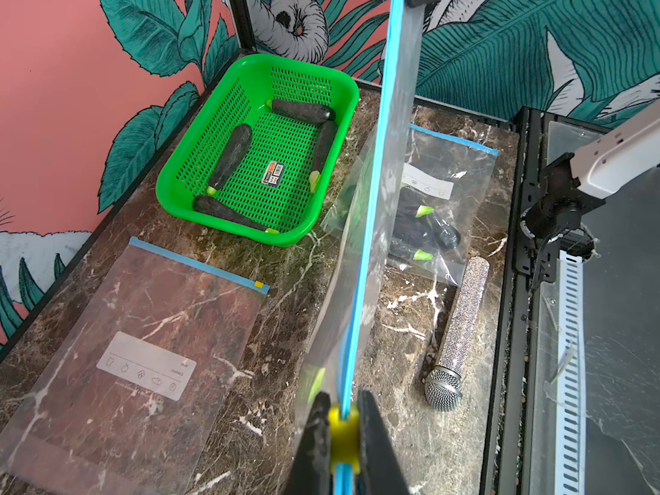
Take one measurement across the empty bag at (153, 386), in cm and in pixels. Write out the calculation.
True size ≈ 26.7 cm
Edges: (61, 345), (216, 415)
Size in pixels = √((216 − 61)² + (415 − 345)²) = 170 px
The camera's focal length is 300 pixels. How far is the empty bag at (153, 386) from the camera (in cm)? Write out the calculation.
Depth = focal length × true size / size in pixels = 300 × 26.7 / 170 = 47.1 cm
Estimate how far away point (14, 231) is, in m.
0.47
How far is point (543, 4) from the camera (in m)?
0.55
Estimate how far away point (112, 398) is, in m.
0.44
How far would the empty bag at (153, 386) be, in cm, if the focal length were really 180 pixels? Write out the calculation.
Depth = focal length × true size / size in pixels = 180 × 26.7 / 170 = 28.3 cm
